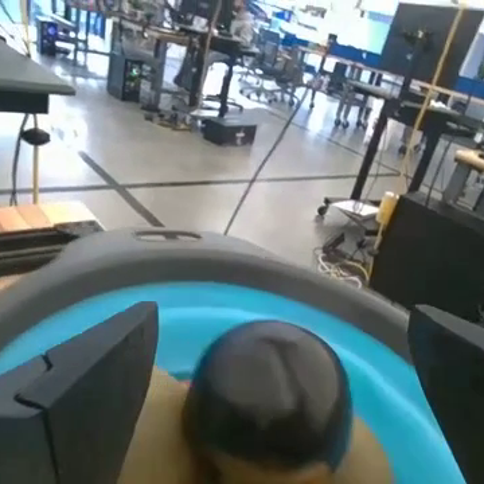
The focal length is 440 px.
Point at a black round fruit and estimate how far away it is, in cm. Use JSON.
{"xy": [266, 377], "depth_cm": 12.9}
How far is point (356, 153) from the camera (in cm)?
509.0
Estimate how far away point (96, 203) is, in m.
2.61
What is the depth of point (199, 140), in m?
4.23
